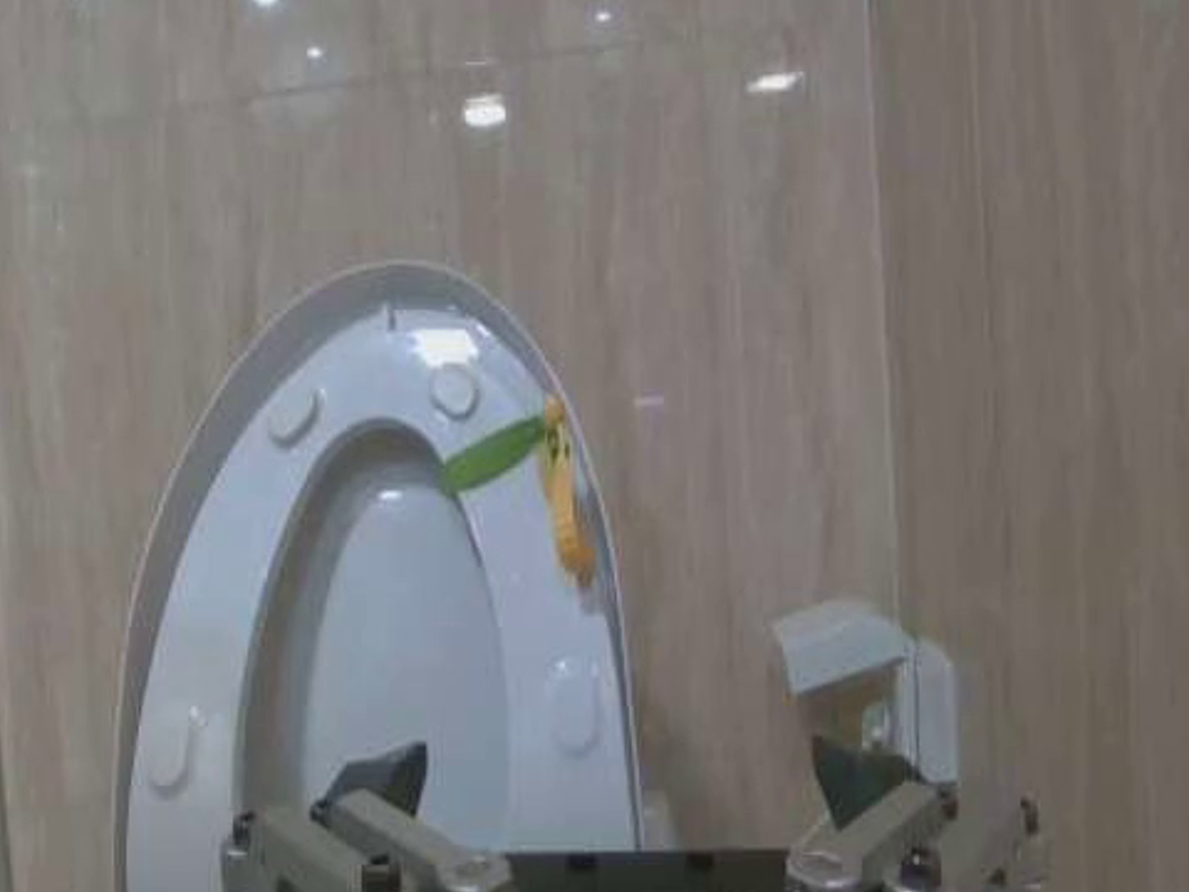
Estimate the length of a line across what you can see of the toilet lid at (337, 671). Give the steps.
Real size ≈ 38.3 cm
Endpoints: (122, 690), (623, 648)
Apparent size = √((623 − 122)² + (690 − 648)²) = 503 px
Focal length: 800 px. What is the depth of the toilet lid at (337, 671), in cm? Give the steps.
Distance from the camera = focal length × real size / apparent size = 800 × 38.3 / 503 = 60.9 cm
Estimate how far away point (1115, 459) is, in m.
0.478
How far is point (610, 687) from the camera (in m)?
0.553
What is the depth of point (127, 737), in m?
0.597
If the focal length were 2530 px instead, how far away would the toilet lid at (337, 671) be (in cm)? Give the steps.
Distance from the camera = focal length × real size / apparent size = 2530 × 38.3 / 503 = 192.6 cm
